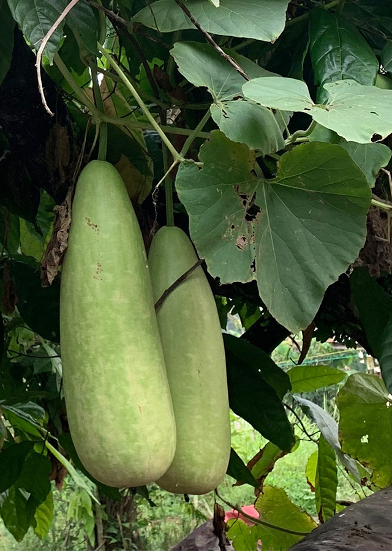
Q1. Range to the large pale green gourd @ x=111, y=339? Roughly is fine.
A1. 103 cm

Q2. Give an estimate of the overall length of the large pale green gourd @ x=111, y=339. Roughly is fine.
A2. 39 cm

Q3. Could you tell me the width of the large pale green gourd @ x=111, y=339? Roughly is fine.
A3. 11 cm

Q4. If I'm looking through this camera, how far away is the green vine stem @ x=139, y=102? Roughly is fine.
A4. 109 cm

Q5. how far apart the large pale green gourd @ x=111, y=339 and the green vine stem @ x=139, y=102
Roughly is fine.
A5. 30 cm

